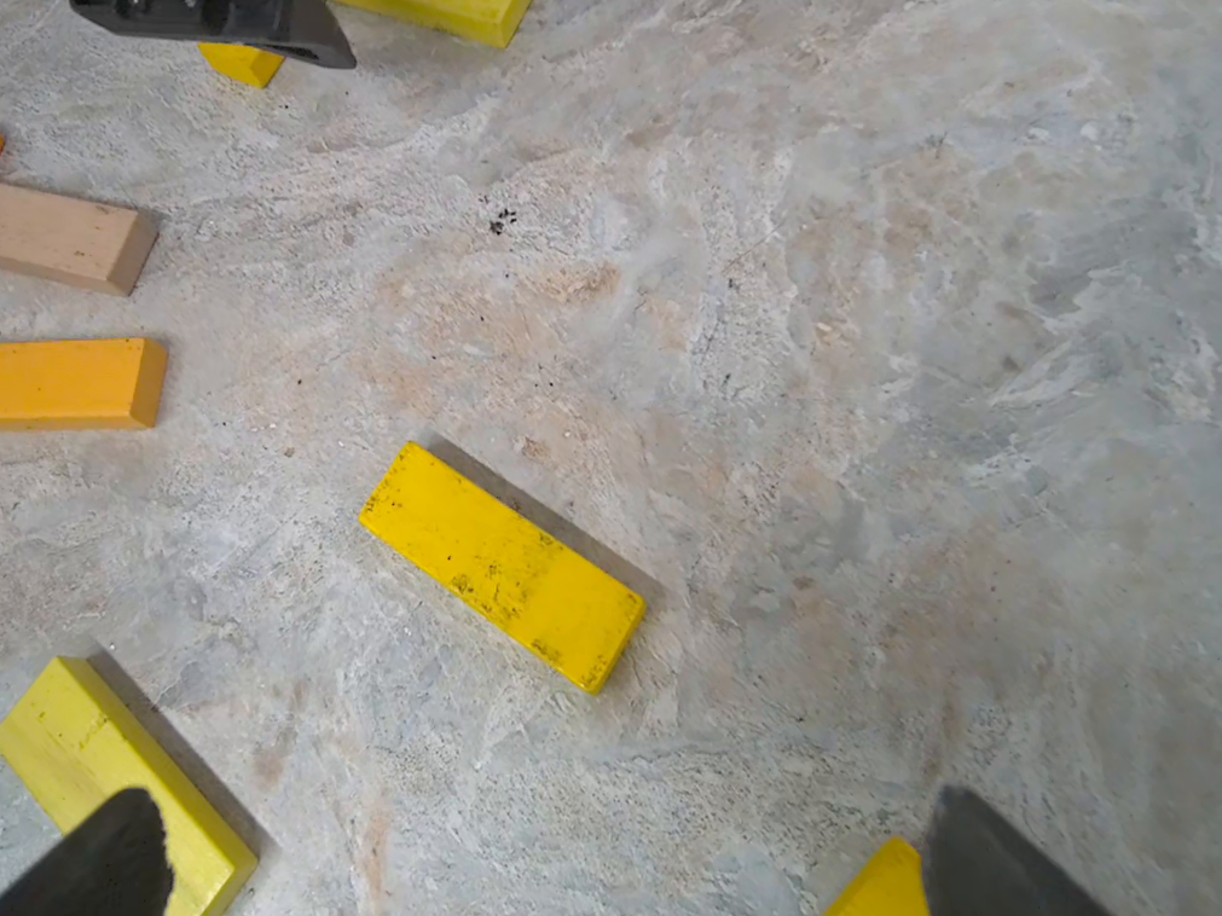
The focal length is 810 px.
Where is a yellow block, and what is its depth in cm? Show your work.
Location: (545, 596)
Endpoints: (380, 485), (622, 649)
Size in the image = √((622 − 380)² + (649 − 485)²) = 292 px
True size ≈ 9.1 cm
Distance from the camera = focal length × true size / size in the image = 810 × 9.1 / 292 = 25.2 cm
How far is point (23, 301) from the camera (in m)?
0.342
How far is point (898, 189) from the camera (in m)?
0.288
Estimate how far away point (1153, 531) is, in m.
0.235
